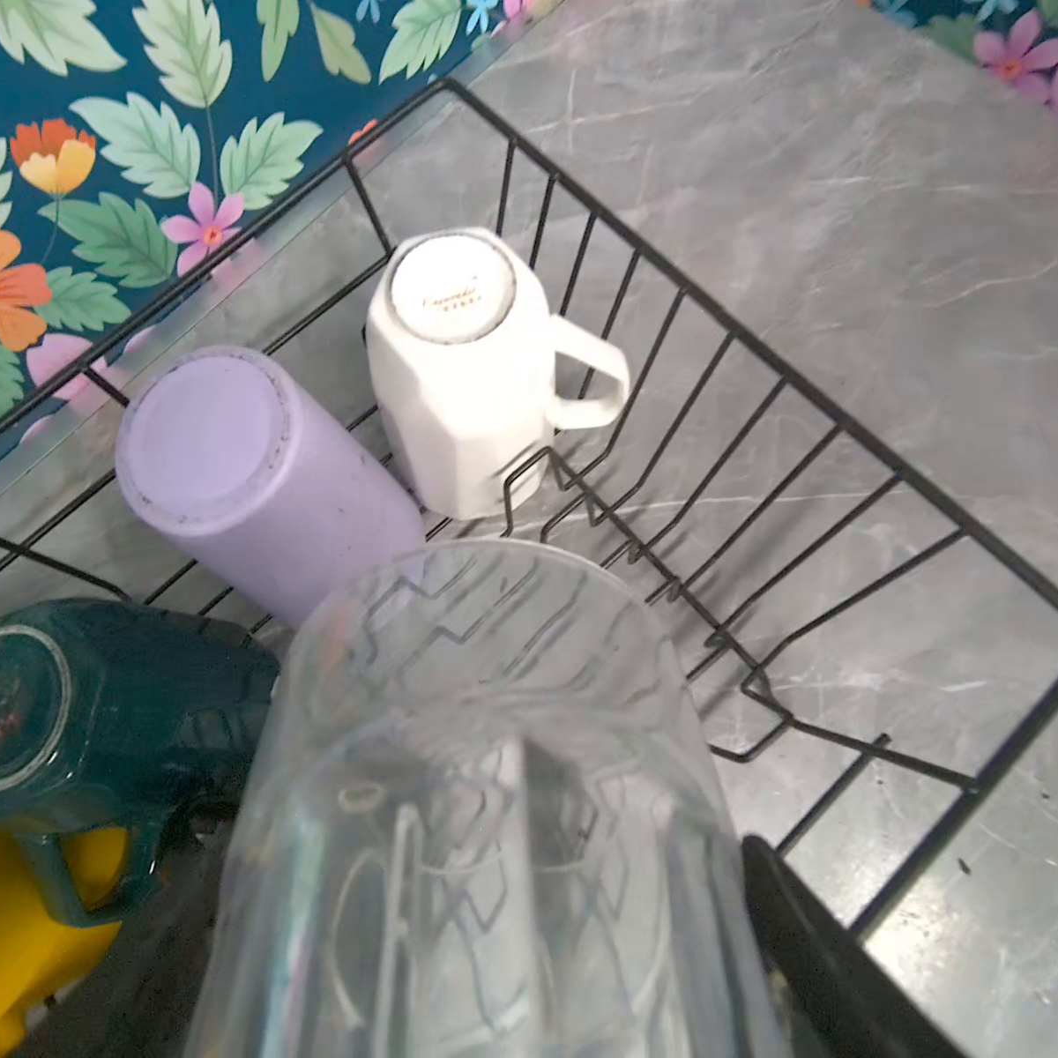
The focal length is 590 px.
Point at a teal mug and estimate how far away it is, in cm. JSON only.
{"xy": [96, 714], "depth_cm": 18.3}
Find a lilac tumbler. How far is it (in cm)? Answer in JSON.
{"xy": [255, 482], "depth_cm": 17.7}
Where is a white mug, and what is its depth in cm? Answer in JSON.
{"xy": [466, 339], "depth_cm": 20.5}
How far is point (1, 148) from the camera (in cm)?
29.4
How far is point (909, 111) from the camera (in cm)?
38.5
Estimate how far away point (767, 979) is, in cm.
7.3
